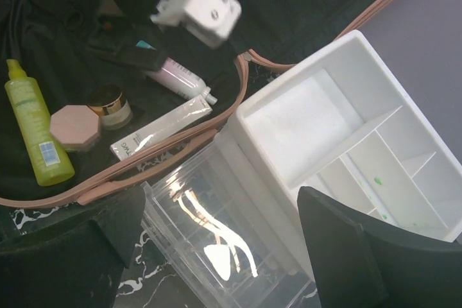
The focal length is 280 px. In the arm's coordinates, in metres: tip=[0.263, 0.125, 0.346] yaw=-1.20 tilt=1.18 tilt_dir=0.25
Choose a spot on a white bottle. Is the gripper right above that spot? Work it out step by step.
White bottle: pixel (175, 77)
Where the gripper would land: (165, 225)
Error right in the picture ≈ -0.002 m
Error up in the picture ≈ 0.232 m
Picture right, in the arm's axes = (cos(yaw), sin(yaw)) = (cos(-1.20), sin(-1.20)) = (0.362, -0.932)
Picture up, in the arm's axes = (-sin(yaw), cos(yaw)) = (0.932, 0.362)
Move = error right * picture right + error up * picture up = -0.002 * (0.362, -0.932) + 0.232 * (0.932, 0.362) = (0.216, 0.086) m
Goal = tip + move = (0.263, 0.125) + (0.216, 0.086) = (0.479, 0.211) m
Distance to move = sqrt(0.216^2 + 0.086^2) = 0.232 m
Lined up (within 0.02 m)? 0.232 >= 0.02, so no
